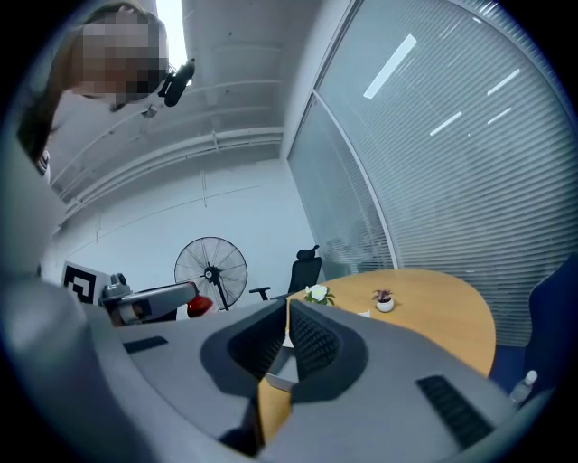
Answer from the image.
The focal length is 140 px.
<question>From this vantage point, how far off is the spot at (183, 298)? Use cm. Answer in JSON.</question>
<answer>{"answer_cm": 15.6}</answer>
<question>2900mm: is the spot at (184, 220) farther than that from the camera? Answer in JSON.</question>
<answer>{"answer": false}</answer>
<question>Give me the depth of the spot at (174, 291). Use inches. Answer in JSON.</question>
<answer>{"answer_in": 5.9}</answer>
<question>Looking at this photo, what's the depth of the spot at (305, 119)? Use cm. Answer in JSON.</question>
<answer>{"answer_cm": 124.7}</answer>
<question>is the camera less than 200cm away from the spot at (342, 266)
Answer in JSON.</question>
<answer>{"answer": true}</answer>
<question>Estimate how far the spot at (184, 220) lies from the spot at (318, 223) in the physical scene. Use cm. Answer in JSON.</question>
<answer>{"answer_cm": 192.3}</answer>
